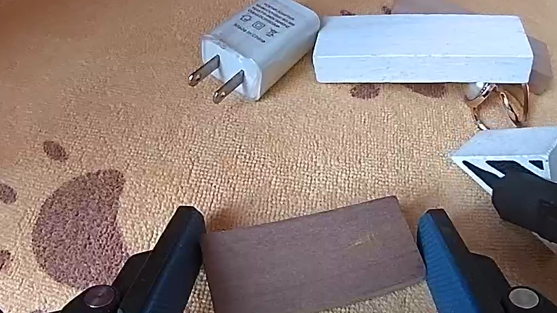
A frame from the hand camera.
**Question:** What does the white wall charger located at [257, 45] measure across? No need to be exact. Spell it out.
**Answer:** Three centimetres

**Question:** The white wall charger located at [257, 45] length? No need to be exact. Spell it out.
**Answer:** Five centimetres

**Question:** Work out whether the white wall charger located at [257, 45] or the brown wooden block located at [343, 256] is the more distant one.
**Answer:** The white wall charger

